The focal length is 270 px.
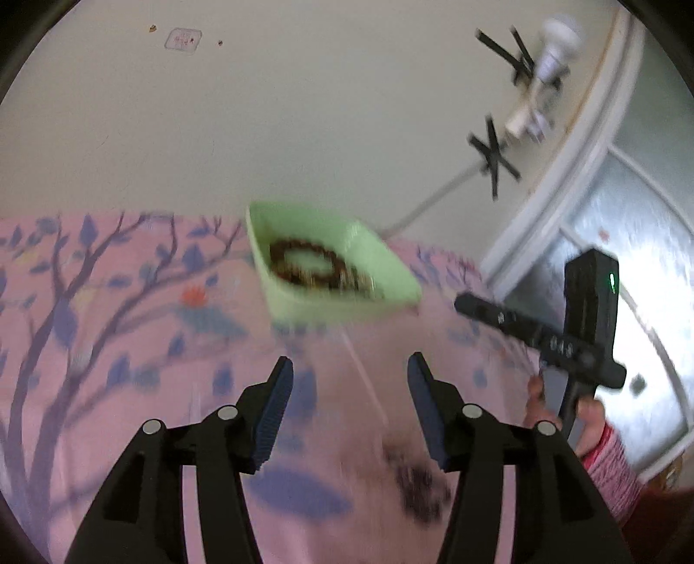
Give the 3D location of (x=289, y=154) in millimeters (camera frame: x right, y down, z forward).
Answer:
(-68, -164, 274)

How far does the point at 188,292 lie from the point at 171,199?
0.13m

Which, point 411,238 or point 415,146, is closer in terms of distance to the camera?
point 415,146

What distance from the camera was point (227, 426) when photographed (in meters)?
0.07

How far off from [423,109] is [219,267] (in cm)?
32.7

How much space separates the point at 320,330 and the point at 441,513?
0.644ft

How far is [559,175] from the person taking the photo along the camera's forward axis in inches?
18.19

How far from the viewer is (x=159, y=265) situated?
212 mm

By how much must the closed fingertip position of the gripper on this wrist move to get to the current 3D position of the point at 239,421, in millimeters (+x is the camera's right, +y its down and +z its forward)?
(-34, 5, -59)

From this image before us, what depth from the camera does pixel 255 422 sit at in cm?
7.3

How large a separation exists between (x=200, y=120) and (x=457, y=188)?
41.6cm

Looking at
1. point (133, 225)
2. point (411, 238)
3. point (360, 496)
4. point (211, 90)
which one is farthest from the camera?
point (411, 238)

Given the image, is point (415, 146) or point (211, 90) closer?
point (211, 90)

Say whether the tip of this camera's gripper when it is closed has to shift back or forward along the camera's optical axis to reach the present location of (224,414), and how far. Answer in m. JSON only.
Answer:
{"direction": "back", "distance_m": 0.058}

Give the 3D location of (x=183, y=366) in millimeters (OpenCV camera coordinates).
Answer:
(-116, 50, 158)

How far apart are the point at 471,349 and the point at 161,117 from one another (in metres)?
0.47

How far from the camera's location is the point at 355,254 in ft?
1.19

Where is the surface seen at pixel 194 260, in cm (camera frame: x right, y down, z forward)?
(-15.9, -3.7, 24.1)

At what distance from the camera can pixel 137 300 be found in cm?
17.3

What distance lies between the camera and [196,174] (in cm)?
24.0

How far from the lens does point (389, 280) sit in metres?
0.32

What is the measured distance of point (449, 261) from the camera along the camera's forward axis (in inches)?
21.72

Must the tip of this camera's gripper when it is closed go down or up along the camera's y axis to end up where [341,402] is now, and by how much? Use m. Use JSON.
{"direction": "down", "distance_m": 0.049}

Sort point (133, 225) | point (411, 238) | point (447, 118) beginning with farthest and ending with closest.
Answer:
point (411, 238) → point (447, 118) → point (133, 225)

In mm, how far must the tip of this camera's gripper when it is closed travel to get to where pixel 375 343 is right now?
141

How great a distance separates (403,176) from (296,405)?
337 millimetres

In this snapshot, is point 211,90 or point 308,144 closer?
point 211,90
